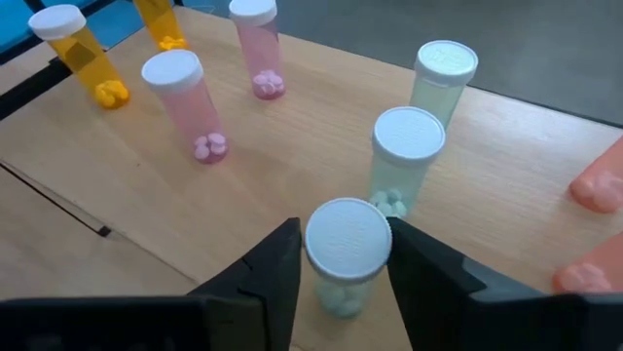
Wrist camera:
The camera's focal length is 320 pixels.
* **the pink bottle located at x=171, y=72 in-plane gripper correction:** 77 millimetres left; 50 millimetres up
* **the pink bottle located at x=171, y=72 camera distance:** 142 millimetres
* **sideways offset of the white cap located at x=347, y=232 from fingertips:** 2 millimetres left
